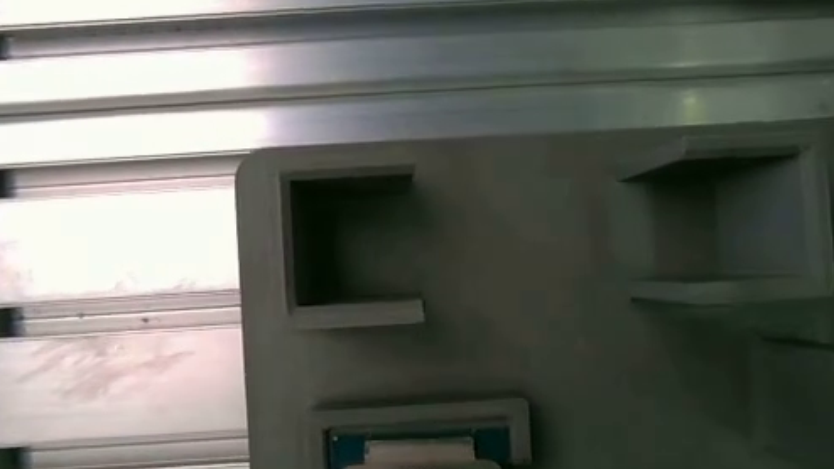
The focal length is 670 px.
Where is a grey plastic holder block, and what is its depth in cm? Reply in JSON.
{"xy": [725, 223], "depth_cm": 18.4}
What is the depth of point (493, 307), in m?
0.187
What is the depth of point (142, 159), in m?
0.192
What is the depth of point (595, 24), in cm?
19.7
